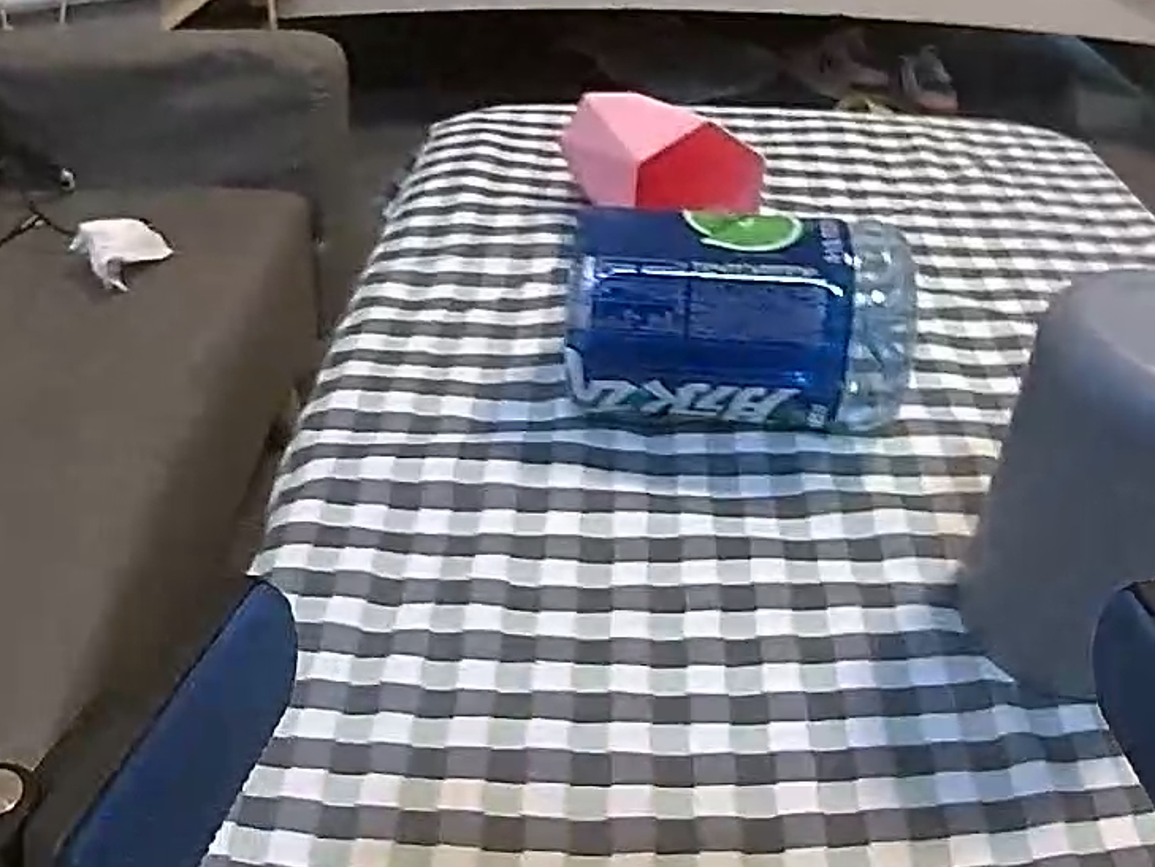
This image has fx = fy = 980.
* **true length of the blue-labelled plastic bottle:** 10.8 cm
* **the blue-labelled plastic bottle physical width:** 7.0 cm
* **camera range to the blue-labelled plastic bottle:** 29.8 cm
* **the red-pink box depth:** 38.8 cm
